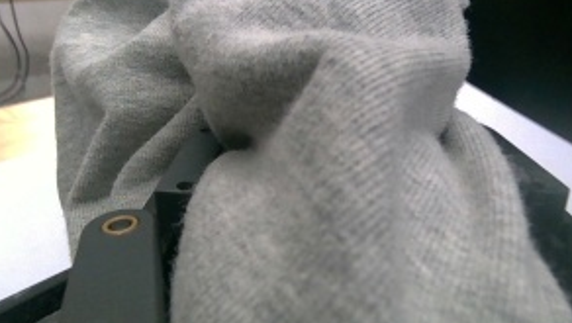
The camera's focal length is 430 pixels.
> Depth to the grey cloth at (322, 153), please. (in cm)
About 6.3cm.
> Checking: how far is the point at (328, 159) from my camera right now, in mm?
Estimated at 63mm.
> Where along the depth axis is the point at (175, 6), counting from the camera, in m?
Close to 0.090m.
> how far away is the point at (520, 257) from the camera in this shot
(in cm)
Roughly 6.2cm from the viewpoint.
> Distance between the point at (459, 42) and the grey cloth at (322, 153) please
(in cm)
Straight line: 4.0cm.
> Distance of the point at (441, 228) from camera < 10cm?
Yes.
